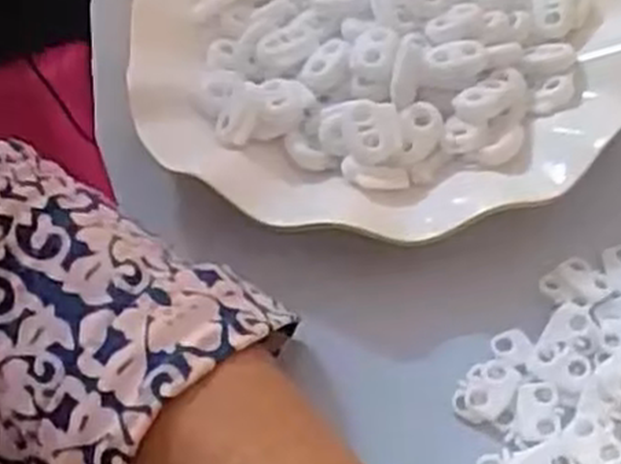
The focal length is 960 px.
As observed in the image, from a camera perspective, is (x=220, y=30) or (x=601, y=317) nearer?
(x=601, y=317)

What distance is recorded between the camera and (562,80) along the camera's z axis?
0.33m

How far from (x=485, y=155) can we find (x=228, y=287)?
99 millimetres

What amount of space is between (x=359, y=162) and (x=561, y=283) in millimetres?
76

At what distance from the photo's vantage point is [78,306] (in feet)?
0.85

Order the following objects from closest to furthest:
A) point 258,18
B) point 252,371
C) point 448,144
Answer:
point 252,371, point 448,144, point 258,18

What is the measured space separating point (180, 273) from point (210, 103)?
0.304 feet

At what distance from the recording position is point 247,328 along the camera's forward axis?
0.26 meters

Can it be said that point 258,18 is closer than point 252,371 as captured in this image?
No

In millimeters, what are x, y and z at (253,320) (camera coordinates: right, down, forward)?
(-15, 24, 265)

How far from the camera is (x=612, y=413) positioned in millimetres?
267

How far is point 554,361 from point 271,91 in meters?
0.13

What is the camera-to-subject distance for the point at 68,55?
84.1cm

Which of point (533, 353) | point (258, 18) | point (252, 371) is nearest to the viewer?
point (252, 371)

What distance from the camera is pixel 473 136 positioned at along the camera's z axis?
31.6cm

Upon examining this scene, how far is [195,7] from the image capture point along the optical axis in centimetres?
36.3

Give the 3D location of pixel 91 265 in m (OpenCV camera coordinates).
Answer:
(-0.057, 0.009, 0.263)

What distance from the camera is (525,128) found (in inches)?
12.67

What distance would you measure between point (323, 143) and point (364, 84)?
1.00 inches

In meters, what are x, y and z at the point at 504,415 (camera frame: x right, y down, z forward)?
(0.057, 0.054, 0.276)

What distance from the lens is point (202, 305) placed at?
25.9cm

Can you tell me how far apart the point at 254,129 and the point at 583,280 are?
4.75 inches

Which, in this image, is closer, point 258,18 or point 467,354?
point 467,354
